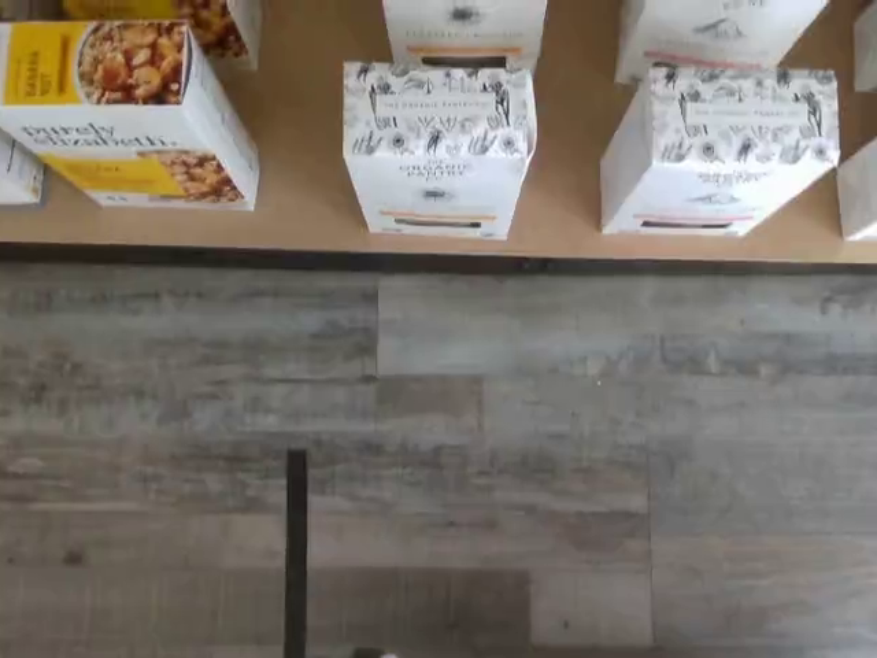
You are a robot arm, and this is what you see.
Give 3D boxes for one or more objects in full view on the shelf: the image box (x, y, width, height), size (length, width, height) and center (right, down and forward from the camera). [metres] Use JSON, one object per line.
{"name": "white cardboard box", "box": [344, 63, 193, 177], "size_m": [0.122, 0.063, 0.191], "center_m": [0.000, -0.119, 0.619]}
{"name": "white cardboard box", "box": [602, 67, 238, 169], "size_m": [0.123, 0.062, 0.188], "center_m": [0.193, -0.118, 0.620]}

